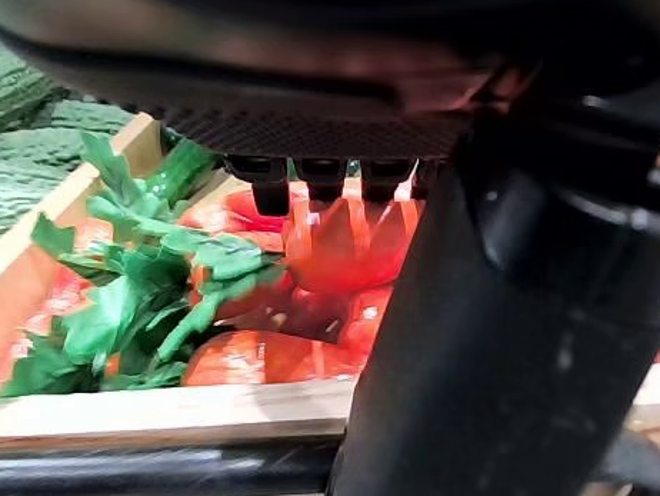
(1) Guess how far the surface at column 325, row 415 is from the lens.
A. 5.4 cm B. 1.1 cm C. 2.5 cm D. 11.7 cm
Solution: D
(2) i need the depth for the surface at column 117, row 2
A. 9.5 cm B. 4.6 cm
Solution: B
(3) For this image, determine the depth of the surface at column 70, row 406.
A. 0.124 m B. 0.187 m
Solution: A
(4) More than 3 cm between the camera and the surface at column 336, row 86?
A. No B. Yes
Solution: B
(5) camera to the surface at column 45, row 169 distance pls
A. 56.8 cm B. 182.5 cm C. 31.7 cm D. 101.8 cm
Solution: C
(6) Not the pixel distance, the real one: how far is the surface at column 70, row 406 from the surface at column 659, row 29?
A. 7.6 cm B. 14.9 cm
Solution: B
